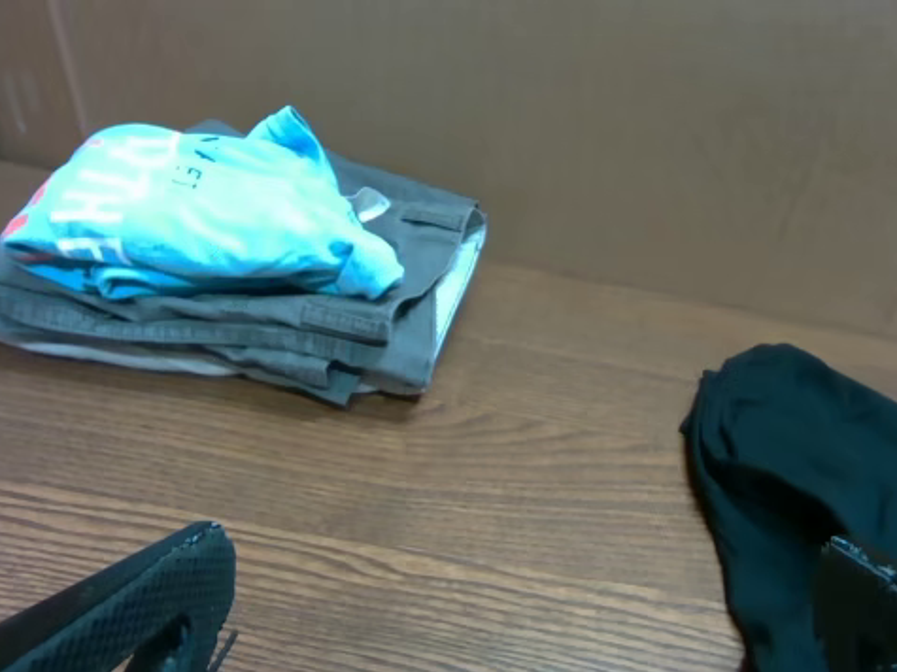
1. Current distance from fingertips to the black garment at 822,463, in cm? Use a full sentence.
Distance from the claw tips to the black garment at 822,463 is estimated at 33.7 cm.
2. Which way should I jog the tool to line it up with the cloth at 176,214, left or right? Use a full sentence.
The lateral correction needed for the cloth at 176,214 is to the left.
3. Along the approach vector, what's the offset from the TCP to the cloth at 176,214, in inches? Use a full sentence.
Looking down the gripper's axis, the fingertips are behind the cloth at 176,214 by 10.1 in.
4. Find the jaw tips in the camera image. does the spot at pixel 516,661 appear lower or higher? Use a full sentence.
The spot at pixel 516,661 is lower in the camera image.
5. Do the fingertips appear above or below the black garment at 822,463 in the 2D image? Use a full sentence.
The fingertips appear below the black garment at 822,463 in the 2D image.
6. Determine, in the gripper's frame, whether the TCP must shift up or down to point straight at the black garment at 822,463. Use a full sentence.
In the tool frame, the vertical direction toward the black garment at 822,463 is down.
